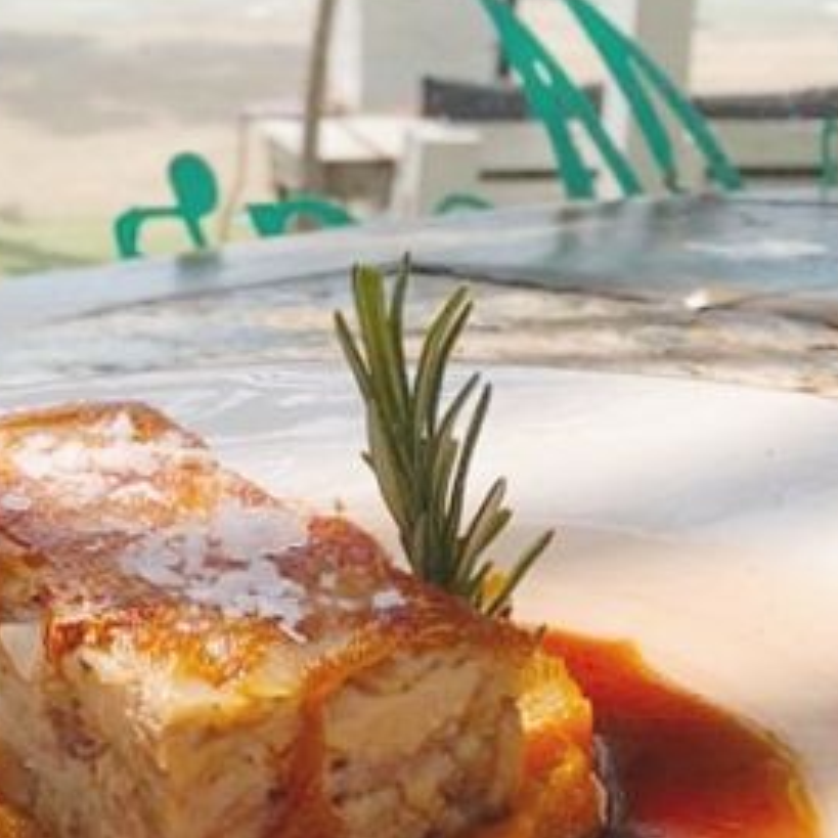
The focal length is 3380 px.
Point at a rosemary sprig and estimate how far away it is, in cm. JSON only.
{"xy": [428, 440], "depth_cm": 46.1}
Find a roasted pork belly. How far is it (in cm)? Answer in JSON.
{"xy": [170, 655], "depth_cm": 41.2}
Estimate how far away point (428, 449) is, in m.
0.461
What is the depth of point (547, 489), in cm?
52.2
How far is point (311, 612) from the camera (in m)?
0.419
